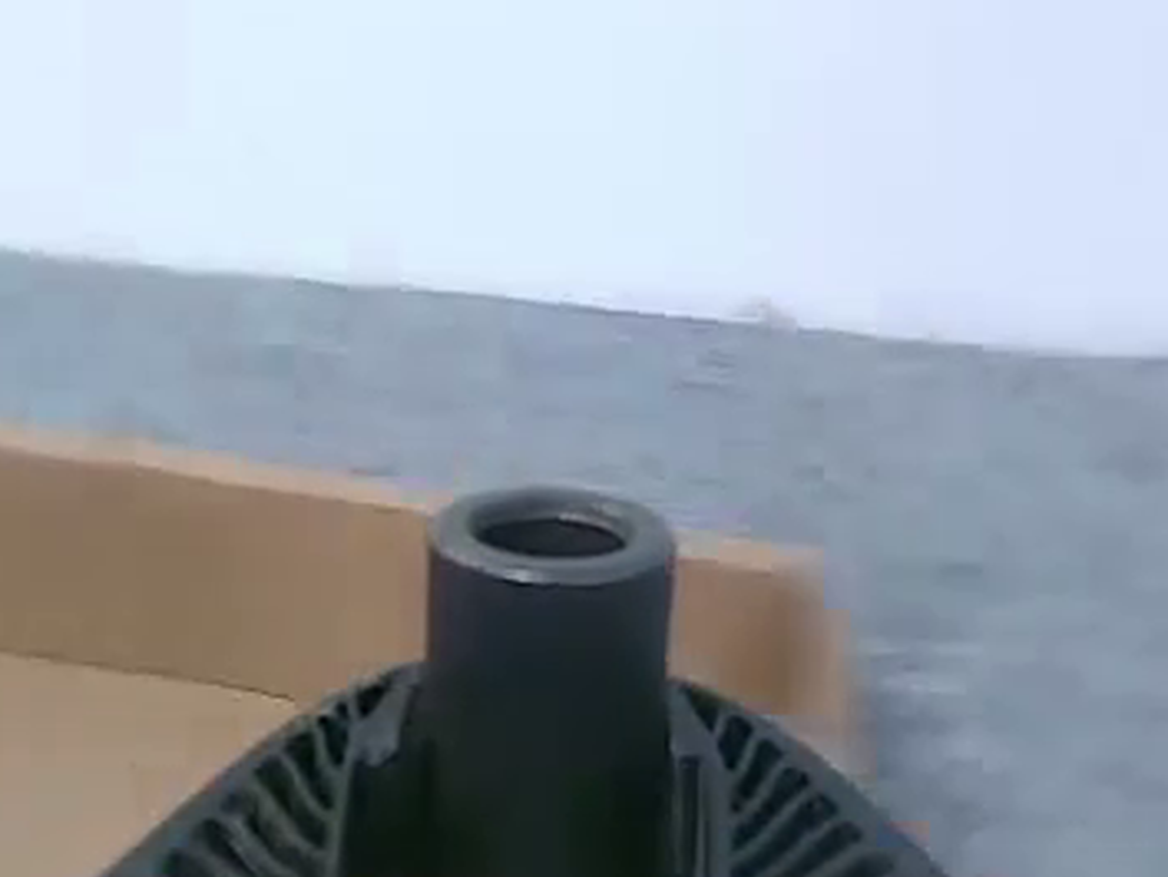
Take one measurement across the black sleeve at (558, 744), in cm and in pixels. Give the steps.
Real size ≈ 1.8 cm
Edge pixels: (427, 742), (669, 746)
Size in pixels = √((669 - 427)² + (746 - 742)²) = 242 px
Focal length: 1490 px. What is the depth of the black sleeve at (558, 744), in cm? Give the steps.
Depth = focal length · real size / size in pixels = 1490 · 1.8 / 242 = 11.1 cm
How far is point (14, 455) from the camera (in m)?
0.219
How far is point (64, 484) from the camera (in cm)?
21.9
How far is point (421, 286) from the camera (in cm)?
35.7
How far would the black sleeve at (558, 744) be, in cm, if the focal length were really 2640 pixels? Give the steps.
Depth = focal length · real size / size in pixels = 2640 · 1.8 / 242 = 19.6 cm
